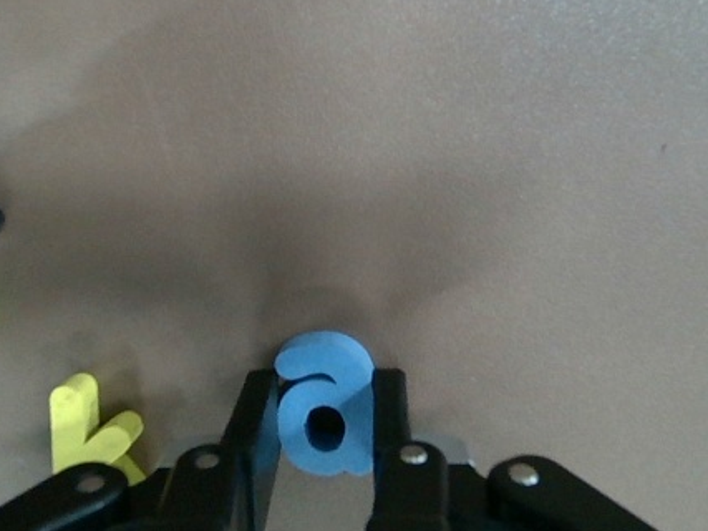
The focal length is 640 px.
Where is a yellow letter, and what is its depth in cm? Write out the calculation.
Location: (90, 427)
Edge pixels: (49, 431), (142, 427)
Span in pixels = √((142 - 49)² + (431 - 427)²) = 93 px
Actual span ≈ 2.2 cm
Depth = focal length × actual span / span in pixels = 640 × 2.2 / 93 = 15.1 cm
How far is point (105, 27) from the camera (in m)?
0.15
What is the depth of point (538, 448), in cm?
15.4
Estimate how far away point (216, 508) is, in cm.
9.9
